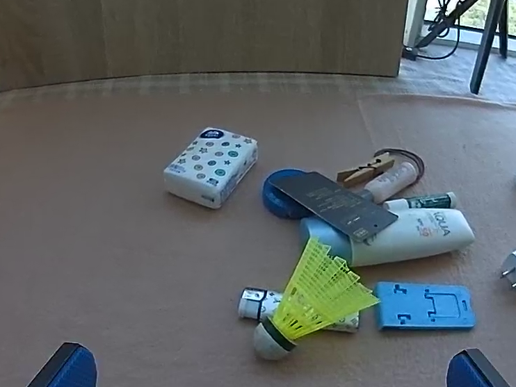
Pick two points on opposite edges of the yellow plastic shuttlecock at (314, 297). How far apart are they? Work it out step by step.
Physical size ≈ 8.0 cm
Edge pixels: (256, 353), (347, 267)
Apparent size = sqrt((347 - 256)^2 + (353 - 267)^2) = 125 px
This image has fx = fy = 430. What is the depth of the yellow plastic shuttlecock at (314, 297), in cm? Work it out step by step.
Depth = focal length * physical size / apparent size = 430 * 8.0 / 125 = 27.5 cm
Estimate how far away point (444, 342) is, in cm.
27.9
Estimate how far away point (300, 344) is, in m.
0.277
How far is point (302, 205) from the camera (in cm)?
34.3
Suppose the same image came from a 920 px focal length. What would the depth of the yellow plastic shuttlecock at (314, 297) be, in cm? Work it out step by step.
Depth = focal length * physical size / apparent size = 920 * 8.0 / 125 = 58.9 cm
